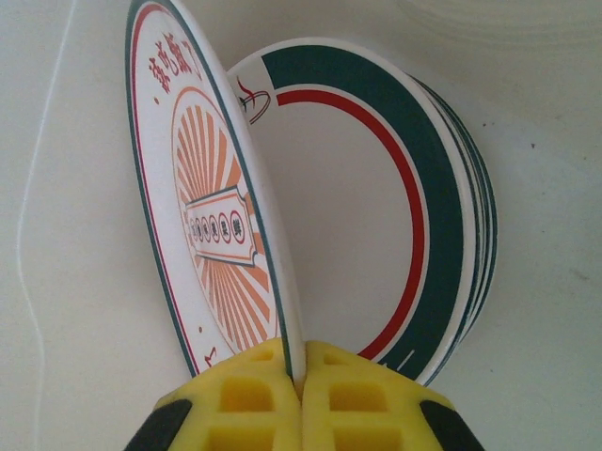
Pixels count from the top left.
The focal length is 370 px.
sensor-to-surface at (137, 151) distance: 0.192 meters.
range to the surface at (365, 343): 0.165 meters.
the sunburst plate seen at (212, 216) to the surface at (170, 258) straight line: 0.067 meters.
farther target (the surface at (118, 171), the sunburst plate seen at (212, 216)): The surface at (118, 171).
